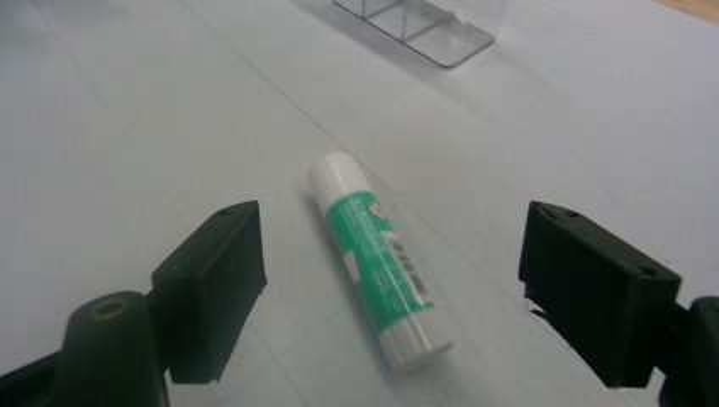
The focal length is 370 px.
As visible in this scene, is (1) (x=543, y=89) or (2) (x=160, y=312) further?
(1) (x=543, y=89)

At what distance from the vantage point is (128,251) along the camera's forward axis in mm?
173

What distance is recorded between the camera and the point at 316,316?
0.157m

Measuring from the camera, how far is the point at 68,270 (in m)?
0.168

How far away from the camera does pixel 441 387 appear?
14.3cm

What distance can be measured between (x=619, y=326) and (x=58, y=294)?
0.204 metres

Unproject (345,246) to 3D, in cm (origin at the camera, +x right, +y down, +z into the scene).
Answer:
(-0.6, 1.8, 15.3)

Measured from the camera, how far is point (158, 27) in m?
0.279

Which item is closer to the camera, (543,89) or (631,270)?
(631,270)

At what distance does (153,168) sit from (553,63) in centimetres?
26.6

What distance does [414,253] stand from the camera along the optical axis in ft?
0.569

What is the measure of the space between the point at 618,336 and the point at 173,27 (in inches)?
12.77

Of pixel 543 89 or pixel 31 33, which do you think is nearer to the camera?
pixel 543 89

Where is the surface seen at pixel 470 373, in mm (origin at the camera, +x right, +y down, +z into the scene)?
(44, 68, 145)

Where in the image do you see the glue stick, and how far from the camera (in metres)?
(379, 258), 0.144 metres

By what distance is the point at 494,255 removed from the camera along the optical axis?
174mm

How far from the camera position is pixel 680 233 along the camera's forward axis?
0.595ft

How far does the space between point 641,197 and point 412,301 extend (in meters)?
0.147
